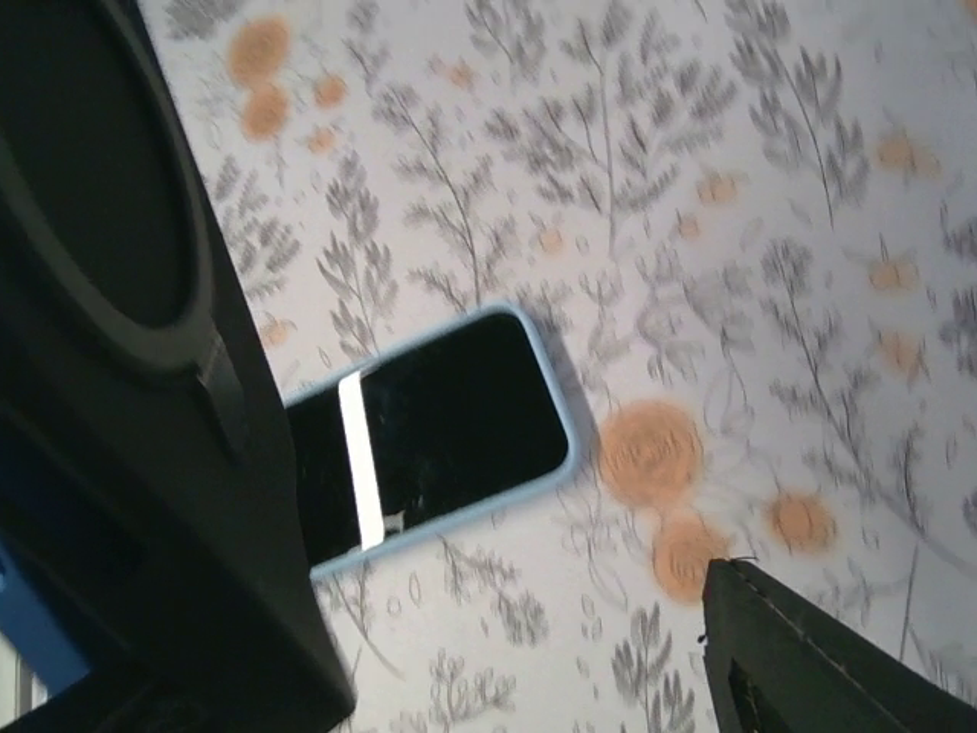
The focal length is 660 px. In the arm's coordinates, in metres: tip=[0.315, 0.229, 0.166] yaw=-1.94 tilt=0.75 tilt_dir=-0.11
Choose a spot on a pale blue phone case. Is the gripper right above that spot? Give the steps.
Pale blue phone case: pixel (539, 484)
Going straight down, the gripper lands at: (603, 577)
Gap right in the picture ≈ -0.020 m
Gap up in the picture ≈ 0.033 m
Picture right, in the arm's axes = (cos(yaw), sin(yaw)) = (cos(-1.94), sin(-1.94)) = (-0.361, -0.933)
Picture up, in the arm's axes = (-sin(yaw), cos(yaw)) = (0.933, -0.361)
Move = gap right · picture right + gap up · picture up = -0.020 · (-0.361, -0.933) + 0.033 · (0.933, -0.361) = (0.038, 0.007) m
Goal = tip + move = (0.315, 0.229) + (0.038, 0.007) = (0.353, 0.236) m
Distance to move = √(0.038² + 0.007²) = 0.039 m
Lined up (within 0.02 m)? 0.039 ≥ 0.02, so no
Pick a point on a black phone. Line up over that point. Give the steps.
Black phone: pixel (432, 434)
Going straight down, the gripper lands at: (603, 577)
Gap right in the picture ≈ -0.063 m
Gap up in the picture ≈ 0.054 m
Picture right, in the arm's axes = (cos(yaw), sin(yaw)) = (cos(-1.94), sin(-1.94)) = (-0.361, -0.933)
Picture up, in the arm's axes = (-sin(yaw), cos(yaw)) = (0.933, -0.361)
Move = gap right · picture right + gap up · picture up = -0.063 · (-0.361, -0.933) + 0.054 · (0.933, -0.361) = (0.073, 0.039) m
Goal = tip + move = (0.315, 0.229) + (0.073, 0.039) = (0.388, 0.268) m
Distance to move = √(0.073² + 0.039²) = 0.083 m
Lined up before moving (within 0.02 m)? 0.083 ≥ 0.02, so no
